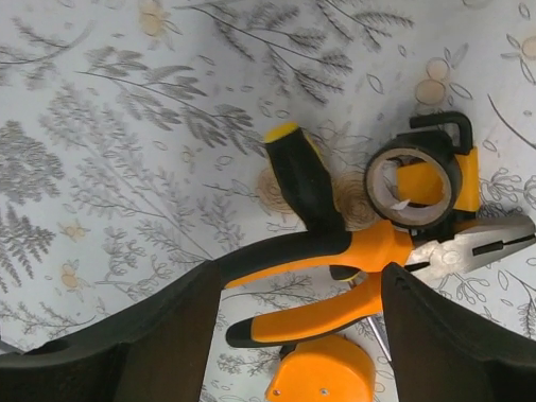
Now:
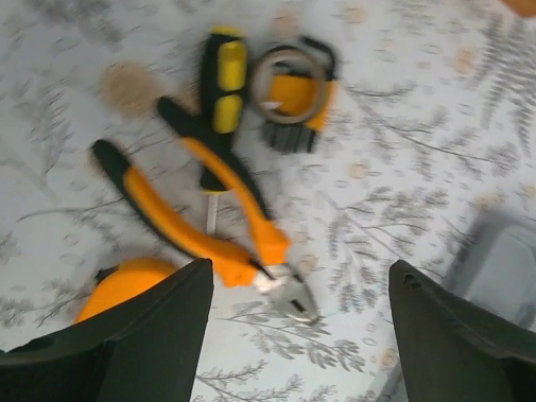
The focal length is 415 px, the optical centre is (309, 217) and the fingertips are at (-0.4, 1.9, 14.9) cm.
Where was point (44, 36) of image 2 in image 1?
[209, 157]
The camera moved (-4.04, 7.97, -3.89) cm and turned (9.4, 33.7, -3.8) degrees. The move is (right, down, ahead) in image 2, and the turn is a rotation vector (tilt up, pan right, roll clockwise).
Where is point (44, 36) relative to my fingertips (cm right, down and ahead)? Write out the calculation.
Same point in image 1: (209, 157)
Lens distortion: small
Without the rotation = (209, 157) rotated by (-9.4, -33.7, 3.8) degrees = (-131, 197)
Shift in x = -131 - 44 = -175 px
Pixels from centre = -131 - 309 = -440 px
Depth = (focal length × move right - pixels from centre × move ahead) / shift = (415 × (-4.04) - (-440) × (-3.89)) / (-175) = (-1676.6 - 1711.6) / (-175) = -3388.2 / (-175) = 19.4 cm
Right of the camera ≈ -12.6 cm
Down from the camera ≈ -8.6 cm
Offset = (right, down, depth) - fingertips = (-12.6, -8.6, 19.4) - (-0.4, 1.9, 14.9) = (-12.2, -10.5, 4.5) cm
Between the fingers? no
